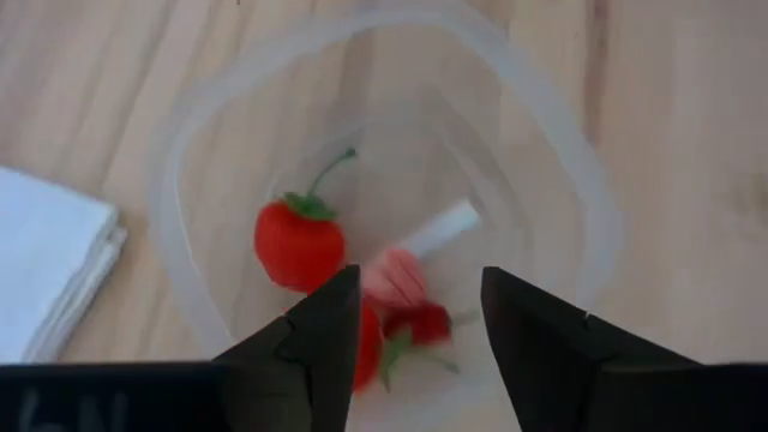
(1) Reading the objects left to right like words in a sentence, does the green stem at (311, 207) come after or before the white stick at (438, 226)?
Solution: before
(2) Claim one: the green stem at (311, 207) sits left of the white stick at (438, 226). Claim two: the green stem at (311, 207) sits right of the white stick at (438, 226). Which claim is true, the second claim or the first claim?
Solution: the first claim
